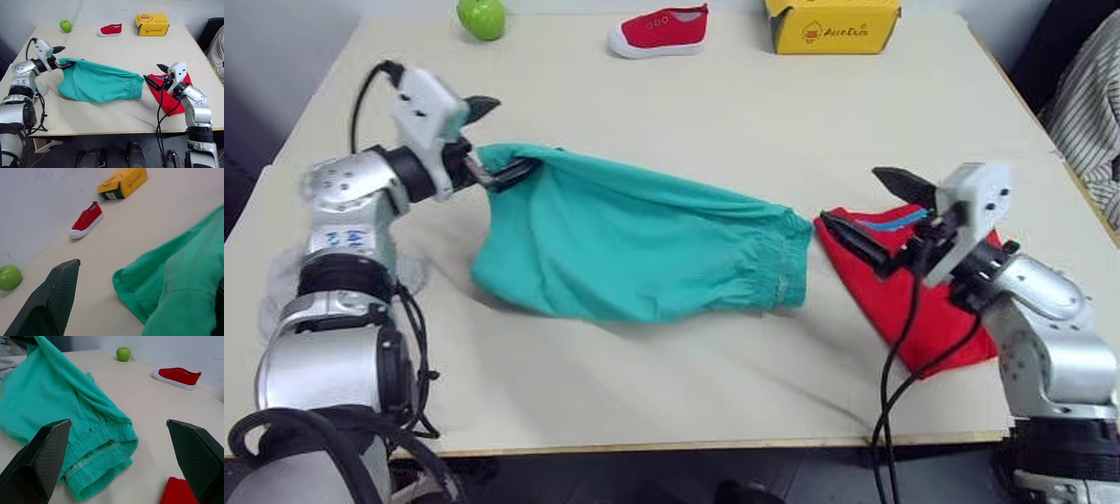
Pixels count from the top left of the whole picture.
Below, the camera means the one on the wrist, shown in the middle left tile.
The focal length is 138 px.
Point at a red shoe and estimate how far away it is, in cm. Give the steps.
Pixel: (86, 221)
Edge pixels: (70, 238), (100, 207)
Apparent size = sqrt((100 - 70)^2 + (238 - 207)^2) = 43 px
True size: about 16.3 cm
Distance from the camera = focal length * true size / apparent size = 138 * 16.3 / 43 = 52.3 cm
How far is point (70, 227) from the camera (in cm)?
55.5
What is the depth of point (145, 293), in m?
0.189
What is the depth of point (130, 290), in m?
0.227
